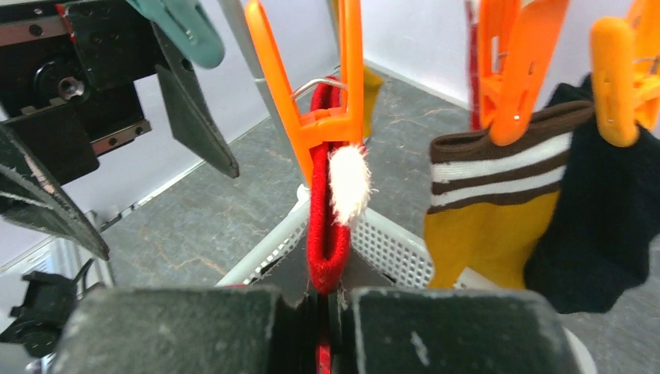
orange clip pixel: (327, 117)
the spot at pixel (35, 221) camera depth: 188mm
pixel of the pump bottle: not in this picture
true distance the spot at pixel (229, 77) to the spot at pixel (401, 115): 395mm
